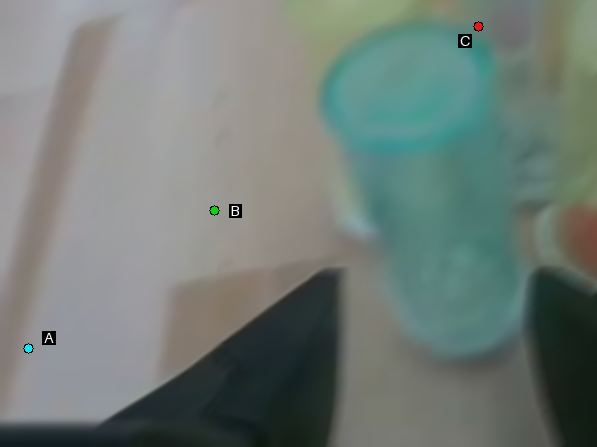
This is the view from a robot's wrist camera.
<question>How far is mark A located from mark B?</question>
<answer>4.9 cm.</answer>
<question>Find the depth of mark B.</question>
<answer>15.8 cm.</answer>
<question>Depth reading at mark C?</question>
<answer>10.0 cm.</answer>
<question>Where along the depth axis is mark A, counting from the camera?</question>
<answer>15.1 cm.</answer>
